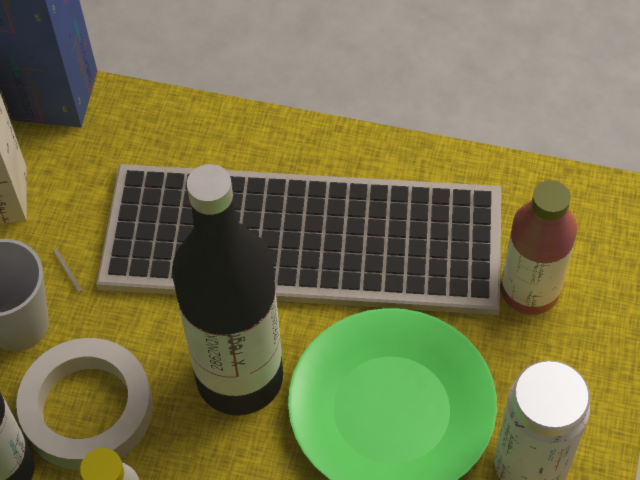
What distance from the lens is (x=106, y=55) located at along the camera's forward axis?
2.27 metres

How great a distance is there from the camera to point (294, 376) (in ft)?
3.80

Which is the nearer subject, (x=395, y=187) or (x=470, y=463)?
(x=470, y=463)

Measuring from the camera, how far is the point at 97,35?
229.0cm

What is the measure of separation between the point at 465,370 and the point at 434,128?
1054 mm

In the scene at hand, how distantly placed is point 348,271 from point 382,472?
0.19 meters

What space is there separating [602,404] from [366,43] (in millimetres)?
1213

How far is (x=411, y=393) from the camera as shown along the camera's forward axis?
3.829 ft

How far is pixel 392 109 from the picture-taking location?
86.59 inches

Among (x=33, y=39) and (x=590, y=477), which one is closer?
(x=590, y=477)

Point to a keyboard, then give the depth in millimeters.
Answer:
(322, 237), 1238 millimeters

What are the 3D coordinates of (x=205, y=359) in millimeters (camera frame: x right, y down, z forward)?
(-91, 95, 1084)

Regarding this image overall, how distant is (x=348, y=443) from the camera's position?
1.15m

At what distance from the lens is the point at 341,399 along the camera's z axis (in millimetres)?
1166

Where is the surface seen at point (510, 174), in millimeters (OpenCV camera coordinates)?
(179, -62, 1286)

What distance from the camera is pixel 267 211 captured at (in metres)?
1.25

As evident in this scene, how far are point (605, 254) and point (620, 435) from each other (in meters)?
0.18

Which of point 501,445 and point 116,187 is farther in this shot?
point 116,187
